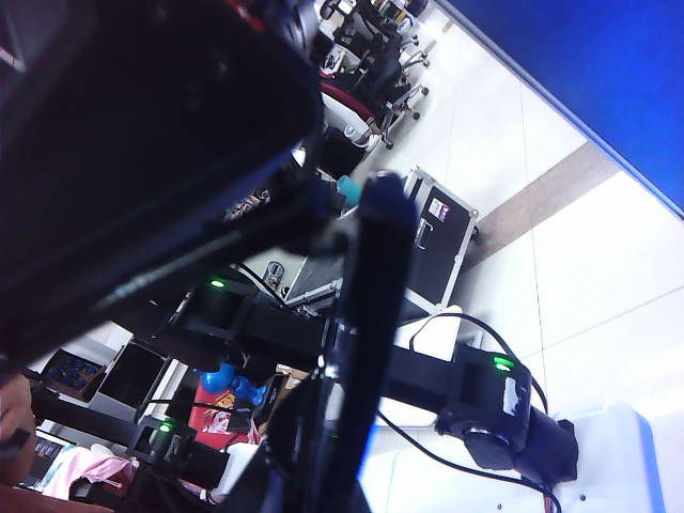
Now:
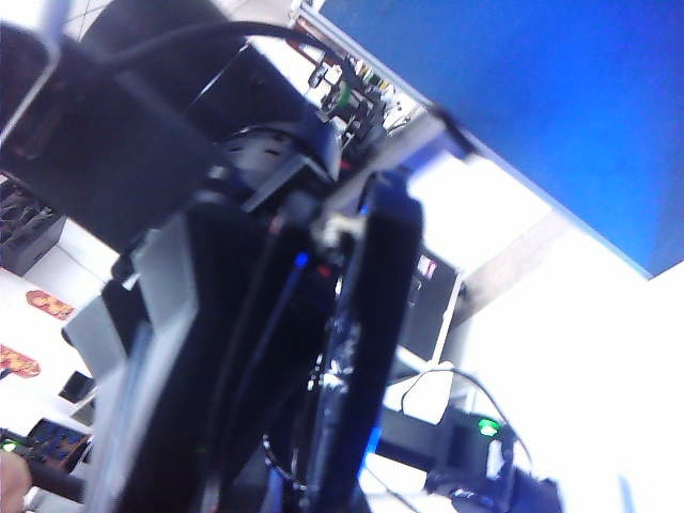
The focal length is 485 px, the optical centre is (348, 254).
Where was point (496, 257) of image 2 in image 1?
[512, 200]
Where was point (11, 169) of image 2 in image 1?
moved
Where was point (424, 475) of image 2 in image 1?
[435, 415]
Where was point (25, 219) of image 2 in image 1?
hidden
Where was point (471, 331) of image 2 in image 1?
[483, 275]
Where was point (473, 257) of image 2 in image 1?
[489, 199]
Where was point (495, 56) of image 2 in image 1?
out of view
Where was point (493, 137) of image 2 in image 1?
[525, 53]
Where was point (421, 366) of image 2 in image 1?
[430, 308]
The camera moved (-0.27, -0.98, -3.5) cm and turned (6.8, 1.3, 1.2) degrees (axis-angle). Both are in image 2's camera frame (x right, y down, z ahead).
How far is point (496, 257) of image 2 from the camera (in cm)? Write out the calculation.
Same point in image 1: (512, 200)
Lens distortion: small
With the camera's turn undone = (512, 200) rotated by (-6.8, -1.3, -1.2) degrees = (498, 255)
Shift in x = 498 - 496 = 2 px, too small to triangulate
Depth by eye ≈ 229.3 cm
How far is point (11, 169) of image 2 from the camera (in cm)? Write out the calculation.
Same point in image 1: it moved, so can't triangulate
Depth by eye ≈ 13.9 cm
